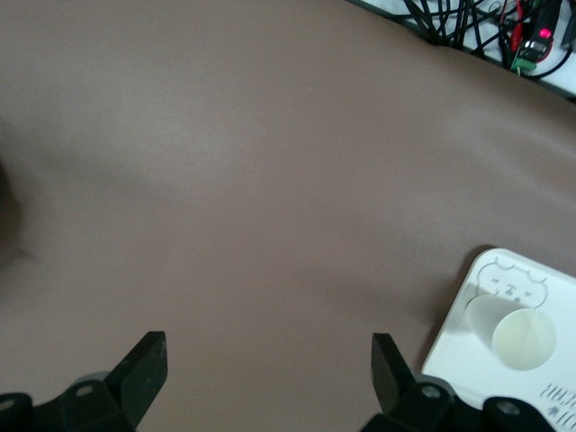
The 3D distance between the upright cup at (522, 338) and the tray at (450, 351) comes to 108 mm.
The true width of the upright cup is 63 mm.
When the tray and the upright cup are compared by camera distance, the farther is the tray.
